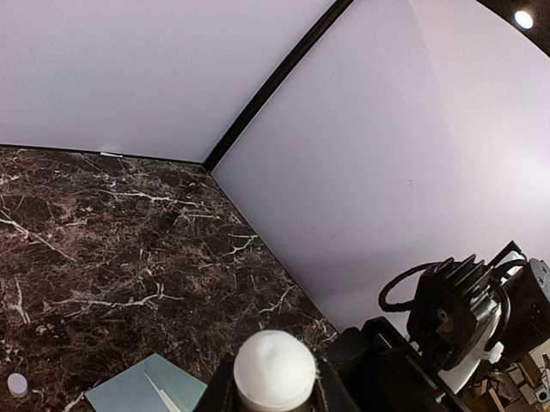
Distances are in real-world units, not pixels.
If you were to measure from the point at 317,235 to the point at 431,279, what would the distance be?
710mm

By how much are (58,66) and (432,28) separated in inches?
35.23

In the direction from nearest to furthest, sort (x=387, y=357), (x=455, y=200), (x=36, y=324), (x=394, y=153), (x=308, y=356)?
1. (x=308, y=356)
2. (x=387, y=357)
3. (x=36, y=324)
4. (x=455, y=200)
5. (x=394, y=153)

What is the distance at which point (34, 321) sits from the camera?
27.3 cm

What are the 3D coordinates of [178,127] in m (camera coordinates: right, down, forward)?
(-0.247, -0.221, 0.771)

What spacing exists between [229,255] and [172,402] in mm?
381

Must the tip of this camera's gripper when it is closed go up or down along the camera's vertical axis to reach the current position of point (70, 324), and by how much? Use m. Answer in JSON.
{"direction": "down", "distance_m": 0.102}

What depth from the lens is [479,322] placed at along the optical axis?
8.8 centimetres

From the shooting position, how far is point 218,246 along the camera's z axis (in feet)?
2.199

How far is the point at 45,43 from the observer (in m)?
0.358

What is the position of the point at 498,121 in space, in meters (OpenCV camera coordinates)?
(0.573, -0.213, 0.554)

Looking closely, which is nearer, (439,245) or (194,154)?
(439,245)

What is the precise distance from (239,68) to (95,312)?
0.682 m

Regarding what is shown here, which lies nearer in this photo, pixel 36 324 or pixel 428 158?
pixel 36 324

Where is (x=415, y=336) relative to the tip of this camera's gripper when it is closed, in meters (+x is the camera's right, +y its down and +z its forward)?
(0.076, 0.015, 0.041)

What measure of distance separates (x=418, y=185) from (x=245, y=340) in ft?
1.775

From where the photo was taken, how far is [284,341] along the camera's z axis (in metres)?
0.069

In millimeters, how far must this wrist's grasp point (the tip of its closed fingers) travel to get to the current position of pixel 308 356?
30

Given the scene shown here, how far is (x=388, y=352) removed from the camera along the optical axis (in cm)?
14.8

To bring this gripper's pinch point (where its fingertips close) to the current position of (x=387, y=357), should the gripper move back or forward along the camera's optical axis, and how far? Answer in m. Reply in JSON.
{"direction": "forward", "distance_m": 0.052}

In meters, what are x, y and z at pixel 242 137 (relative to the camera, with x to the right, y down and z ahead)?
(-0.081, -0.225, 0.938)

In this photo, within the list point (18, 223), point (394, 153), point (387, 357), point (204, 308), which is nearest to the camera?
point (387, 357)

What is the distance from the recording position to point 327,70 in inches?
30.78

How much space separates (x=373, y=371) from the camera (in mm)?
146

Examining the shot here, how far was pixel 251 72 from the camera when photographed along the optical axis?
31.06 inches

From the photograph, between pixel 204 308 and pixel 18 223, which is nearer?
pixel 18 223

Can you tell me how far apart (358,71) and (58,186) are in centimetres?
78.0
